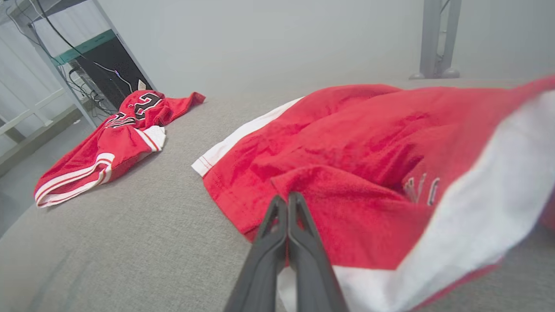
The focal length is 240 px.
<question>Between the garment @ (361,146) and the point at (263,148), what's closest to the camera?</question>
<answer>The garment @ (361,146).</answer>
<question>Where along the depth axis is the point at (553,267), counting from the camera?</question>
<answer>5 inches.</answer>
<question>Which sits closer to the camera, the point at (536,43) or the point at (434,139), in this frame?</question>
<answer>The point at (434,139).</answer>
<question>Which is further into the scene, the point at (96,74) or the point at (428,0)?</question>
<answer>The point at (96,74).</answer>
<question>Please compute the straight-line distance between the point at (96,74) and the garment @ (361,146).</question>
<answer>62 inches.</answer>
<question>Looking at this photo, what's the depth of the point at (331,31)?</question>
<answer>23 inches.</answer>
